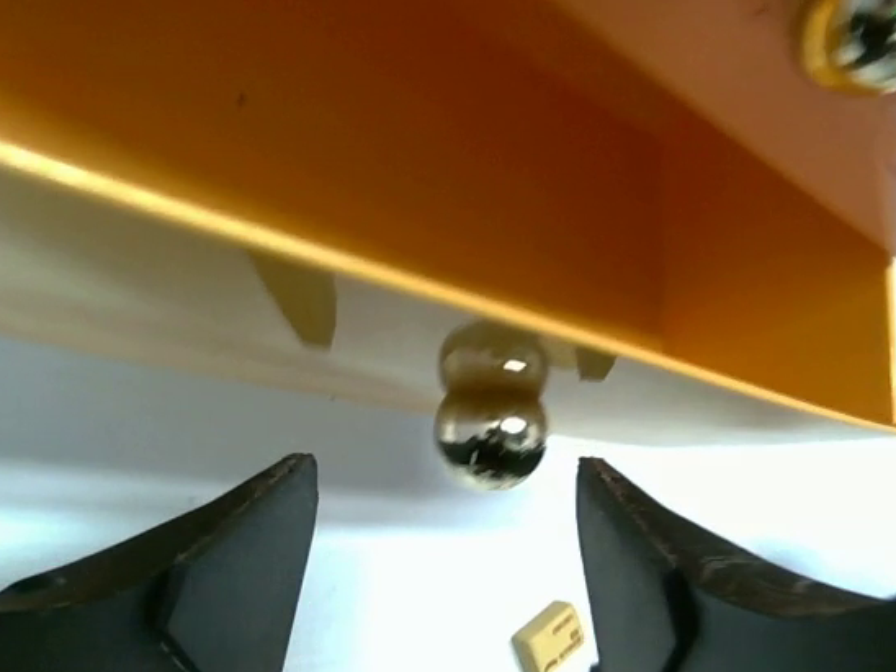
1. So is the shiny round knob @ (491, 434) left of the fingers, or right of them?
Hmm, right.
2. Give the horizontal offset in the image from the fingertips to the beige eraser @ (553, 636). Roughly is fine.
About 5 cm right.
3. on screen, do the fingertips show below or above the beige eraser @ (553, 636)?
The fingertips appear above the beige eraser @ (553, 636) in the shot.
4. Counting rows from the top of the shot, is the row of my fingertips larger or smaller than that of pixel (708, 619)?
The row number is smaller for the fingertips.
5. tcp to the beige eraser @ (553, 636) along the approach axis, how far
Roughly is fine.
2 cm more.
